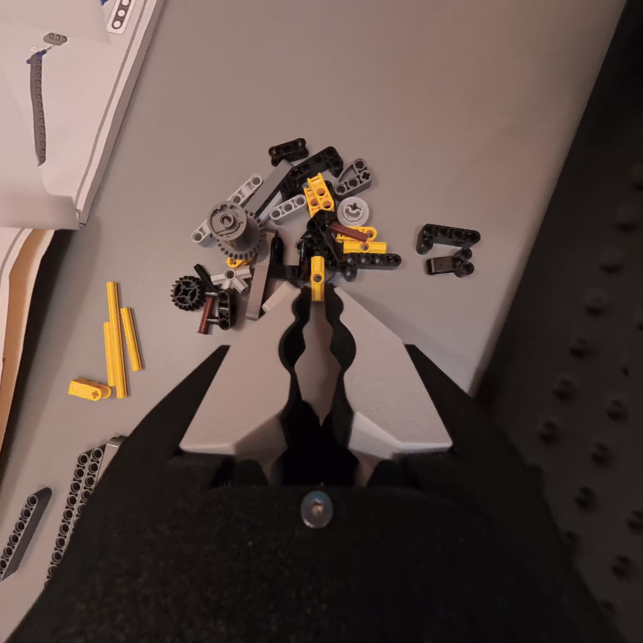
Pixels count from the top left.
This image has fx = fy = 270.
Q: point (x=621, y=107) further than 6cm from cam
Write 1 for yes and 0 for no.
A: 1
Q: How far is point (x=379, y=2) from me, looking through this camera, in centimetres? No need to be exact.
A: 17cm
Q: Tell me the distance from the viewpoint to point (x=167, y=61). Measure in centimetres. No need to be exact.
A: 18cm
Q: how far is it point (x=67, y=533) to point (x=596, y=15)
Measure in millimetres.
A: 427mm
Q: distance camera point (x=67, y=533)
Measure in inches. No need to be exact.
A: 6in
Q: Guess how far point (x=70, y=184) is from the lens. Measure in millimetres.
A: 171mm
